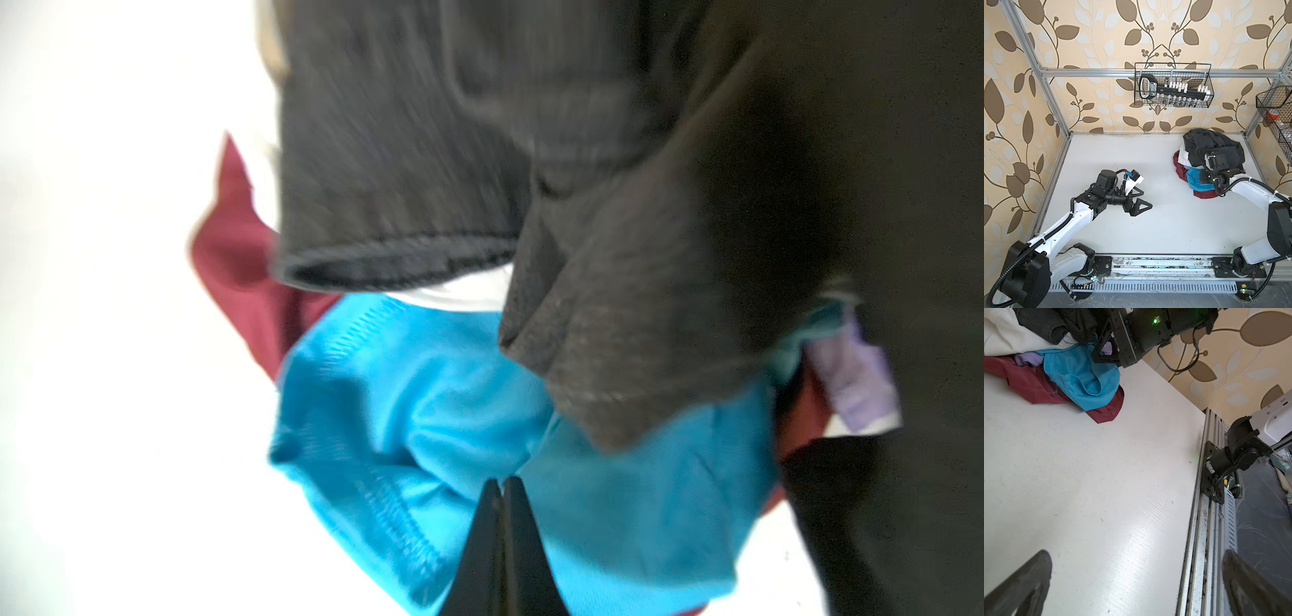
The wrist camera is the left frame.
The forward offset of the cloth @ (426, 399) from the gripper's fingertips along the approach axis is 36 mm.
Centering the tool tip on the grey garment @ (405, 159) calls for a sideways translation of 22 mm left.
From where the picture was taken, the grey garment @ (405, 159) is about 85 mm away.
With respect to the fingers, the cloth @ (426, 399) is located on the left.
